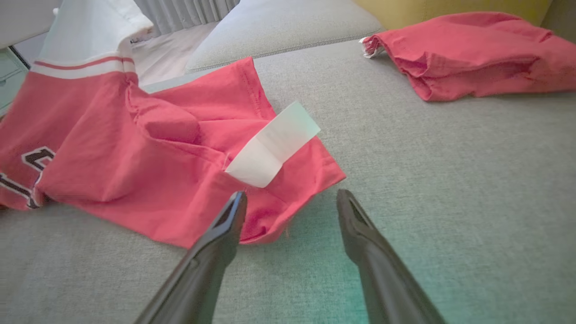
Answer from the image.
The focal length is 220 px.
| white label pixel | <270, 149> |
